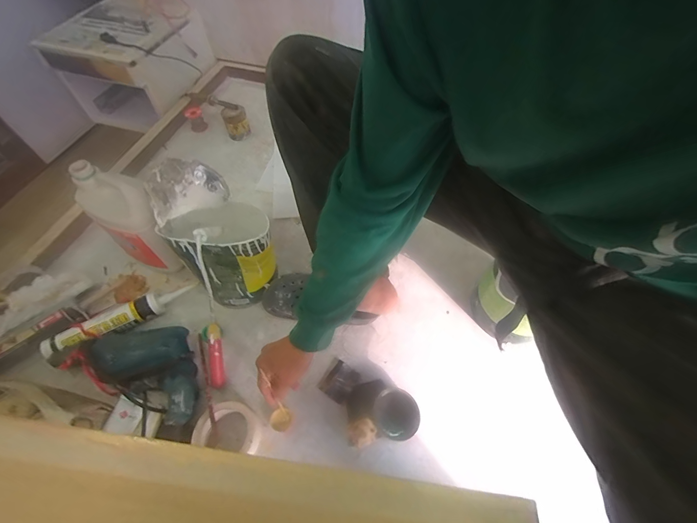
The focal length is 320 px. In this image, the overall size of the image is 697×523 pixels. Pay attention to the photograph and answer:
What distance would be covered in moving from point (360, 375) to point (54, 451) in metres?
0.461

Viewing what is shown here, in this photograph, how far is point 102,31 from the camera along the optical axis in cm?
98.1

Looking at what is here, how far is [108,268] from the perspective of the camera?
0.775 metres

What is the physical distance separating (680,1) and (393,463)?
630 millimetres

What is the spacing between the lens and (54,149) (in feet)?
4.332

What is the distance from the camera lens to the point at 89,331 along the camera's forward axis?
2.063 feet

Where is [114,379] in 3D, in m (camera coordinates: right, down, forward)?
(-0.413, 0.209, 0.566)

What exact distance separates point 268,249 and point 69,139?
1366 mm

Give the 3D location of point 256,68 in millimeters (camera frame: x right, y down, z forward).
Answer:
(-337, -704, 1171)

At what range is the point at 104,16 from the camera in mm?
1073

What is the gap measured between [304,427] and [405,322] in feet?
0.961

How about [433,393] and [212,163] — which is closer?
[433,393]

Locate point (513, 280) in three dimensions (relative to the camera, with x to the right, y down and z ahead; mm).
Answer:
(199, 23, 387)

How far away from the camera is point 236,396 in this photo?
0.613 metres

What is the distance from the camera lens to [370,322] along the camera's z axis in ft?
2.269

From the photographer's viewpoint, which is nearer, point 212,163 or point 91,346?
point 91,346

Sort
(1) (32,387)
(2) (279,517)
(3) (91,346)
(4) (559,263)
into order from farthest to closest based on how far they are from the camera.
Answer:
(3) (91,346) > (1) (32,387) > (4) (559,263) > (2) (279,517)

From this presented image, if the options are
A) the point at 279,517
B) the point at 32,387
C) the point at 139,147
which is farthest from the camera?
the point at 139,147

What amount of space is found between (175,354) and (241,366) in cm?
12.4

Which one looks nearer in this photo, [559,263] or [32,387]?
[559,263]

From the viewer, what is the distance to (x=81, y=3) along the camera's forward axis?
108.6 centimetres

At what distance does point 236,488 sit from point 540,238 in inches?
15.38

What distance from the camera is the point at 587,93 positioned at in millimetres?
186
